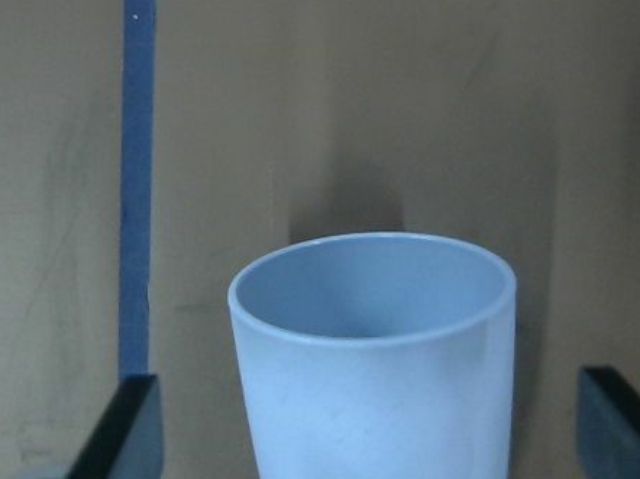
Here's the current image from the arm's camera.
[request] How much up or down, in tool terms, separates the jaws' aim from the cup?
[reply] Up 0.6 centimetres.
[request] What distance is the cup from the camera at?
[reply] 15.3 centimetres.
